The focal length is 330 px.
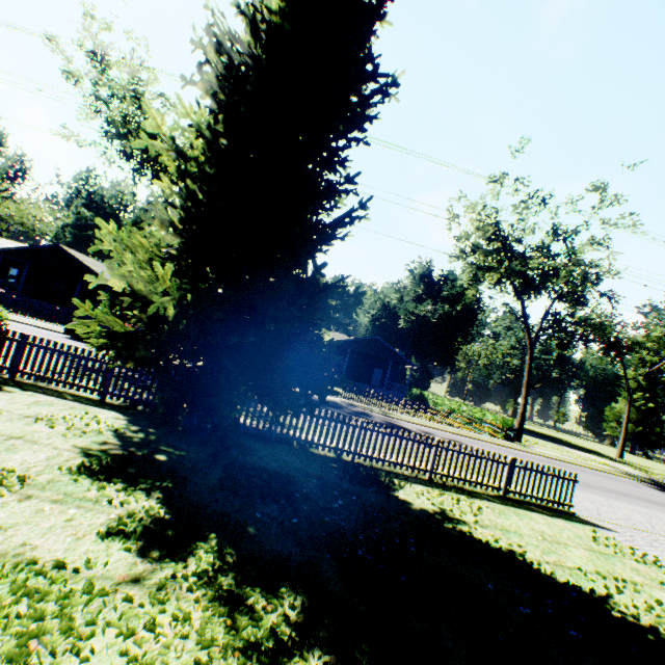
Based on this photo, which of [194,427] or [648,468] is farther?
[648,468]

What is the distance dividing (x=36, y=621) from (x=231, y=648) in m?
1.68

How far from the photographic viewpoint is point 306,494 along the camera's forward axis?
6.91 metres

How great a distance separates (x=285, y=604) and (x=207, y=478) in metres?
3.23

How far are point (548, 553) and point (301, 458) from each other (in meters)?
5.97

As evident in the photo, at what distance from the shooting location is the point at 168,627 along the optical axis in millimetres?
3141

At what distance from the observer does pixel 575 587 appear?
19.5 feet

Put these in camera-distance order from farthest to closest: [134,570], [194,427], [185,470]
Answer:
[194,427] > [185,470] > [134,570]

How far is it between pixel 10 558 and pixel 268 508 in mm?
3393

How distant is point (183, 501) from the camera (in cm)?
532

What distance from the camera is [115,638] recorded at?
290cm

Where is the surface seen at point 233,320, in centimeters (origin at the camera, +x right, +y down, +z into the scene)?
(-232, -28, 779)

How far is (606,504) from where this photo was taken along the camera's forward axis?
13234mm

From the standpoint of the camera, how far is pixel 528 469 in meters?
10.7

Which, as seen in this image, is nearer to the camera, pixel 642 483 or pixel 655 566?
pixel 655 566

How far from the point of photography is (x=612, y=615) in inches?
212

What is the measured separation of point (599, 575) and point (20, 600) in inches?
370

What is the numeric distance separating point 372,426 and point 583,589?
571cm

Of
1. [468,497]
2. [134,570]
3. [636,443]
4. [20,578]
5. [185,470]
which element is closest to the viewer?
[20,578]

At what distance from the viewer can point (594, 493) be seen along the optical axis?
1527cm

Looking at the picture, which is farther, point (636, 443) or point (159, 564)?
point (636, 443)

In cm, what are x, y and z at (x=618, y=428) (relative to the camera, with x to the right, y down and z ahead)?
(5881, 1975, 6831)

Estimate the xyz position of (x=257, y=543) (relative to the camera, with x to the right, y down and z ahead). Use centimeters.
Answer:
(-108, 304, 478)
